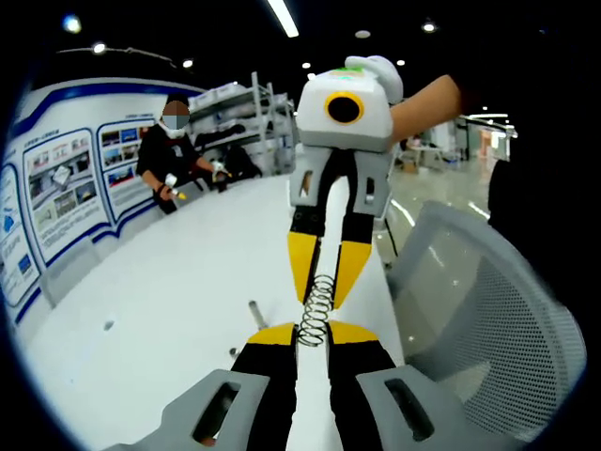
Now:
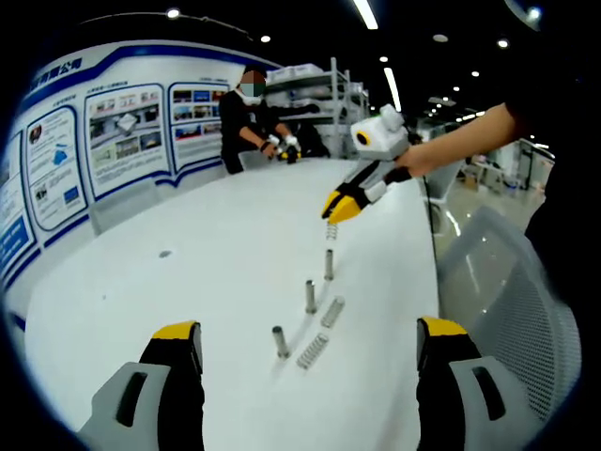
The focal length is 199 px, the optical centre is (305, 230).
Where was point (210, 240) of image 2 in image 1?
[146, 300]
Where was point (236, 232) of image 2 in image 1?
[169, 286]
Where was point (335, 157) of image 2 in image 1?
[268, 174]
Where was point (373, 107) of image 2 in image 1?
hidden
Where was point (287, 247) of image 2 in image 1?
[220, 296]
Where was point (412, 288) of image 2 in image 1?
[366, 315]
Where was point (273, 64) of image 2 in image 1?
[197, 89]
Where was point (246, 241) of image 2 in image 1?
[179, 296]
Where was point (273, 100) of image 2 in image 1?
[200, 126]
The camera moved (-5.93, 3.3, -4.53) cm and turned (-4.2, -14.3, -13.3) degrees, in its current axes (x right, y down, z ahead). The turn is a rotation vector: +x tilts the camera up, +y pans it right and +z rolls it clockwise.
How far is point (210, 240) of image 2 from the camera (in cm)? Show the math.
Match in image 1: (146, 300)
Lens distortion: too large to triangulate
Depth: about 48.1 cm
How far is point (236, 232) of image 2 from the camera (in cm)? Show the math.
Match in image 1: (169, 286)
Lens distortion: too large to triangulate
Depth: about 51.5 cm
